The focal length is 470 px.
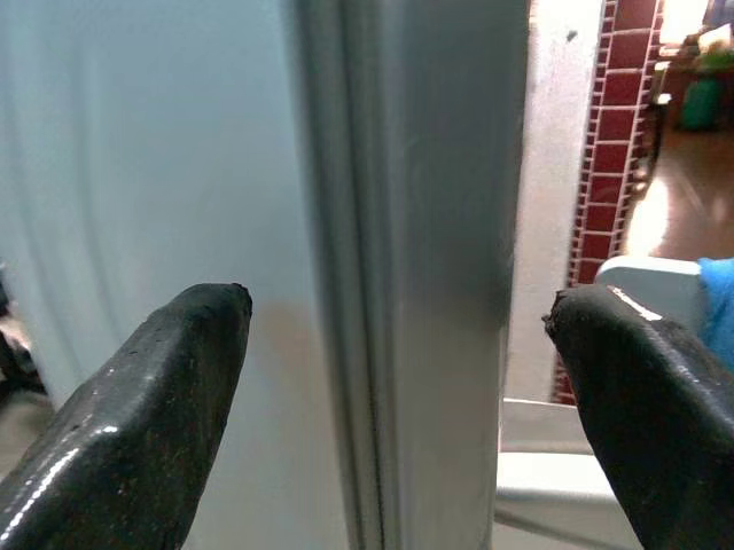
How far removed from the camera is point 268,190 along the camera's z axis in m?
0.098

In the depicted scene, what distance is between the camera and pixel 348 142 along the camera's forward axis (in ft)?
0.290

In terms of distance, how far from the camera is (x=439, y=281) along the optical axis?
99mm

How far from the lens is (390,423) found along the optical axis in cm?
11.5

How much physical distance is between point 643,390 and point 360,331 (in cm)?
5.7

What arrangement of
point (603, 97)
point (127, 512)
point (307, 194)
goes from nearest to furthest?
point (127, 512)
point (307, 194)
point (603, 97)

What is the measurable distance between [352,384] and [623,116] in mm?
721

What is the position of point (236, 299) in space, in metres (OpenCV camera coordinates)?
(-0.026, 0.006, 0.092)

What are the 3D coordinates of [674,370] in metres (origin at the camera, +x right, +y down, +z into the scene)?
(0.043, 0.014, 0.064)

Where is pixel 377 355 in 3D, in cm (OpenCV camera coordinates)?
(0.3, 2.0, 10.8)

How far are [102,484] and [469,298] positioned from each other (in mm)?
76

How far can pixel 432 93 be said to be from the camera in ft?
0.274

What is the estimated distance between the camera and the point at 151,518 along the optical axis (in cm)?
6.1

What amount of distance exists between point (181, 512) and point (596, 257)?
80.7 centimetres

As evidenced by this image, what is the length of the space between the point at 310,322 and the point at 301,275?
0.012m

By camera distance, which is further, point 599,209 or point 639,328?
point 599,209

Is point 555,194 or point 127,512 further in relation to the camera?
point 555,194

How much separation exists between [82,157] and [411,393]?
0.106 metres

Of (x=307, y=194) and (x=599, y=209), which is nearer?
(x=307, y=194)

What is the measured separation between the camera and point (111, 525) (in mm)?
54

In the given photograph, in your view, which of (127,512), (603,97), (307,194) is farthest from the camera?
(603,97)

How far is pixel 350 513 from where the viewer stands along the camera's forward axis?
0.134 metres

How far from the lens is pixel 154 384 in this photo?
0.062 metres
